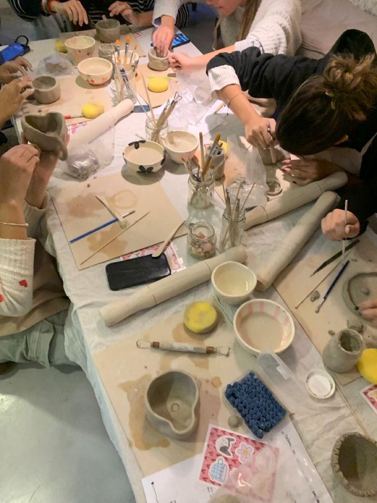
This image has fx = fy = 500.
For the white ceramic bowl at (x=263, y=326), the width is 131 mm.
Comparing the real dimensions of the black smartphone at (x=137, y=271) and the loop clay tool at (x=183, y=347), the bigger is the loop clay tool.
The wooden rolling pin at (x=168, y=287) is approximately 45 mm in width.
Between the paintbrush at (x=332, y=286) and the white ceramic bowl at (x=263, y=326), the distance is 207 mm.
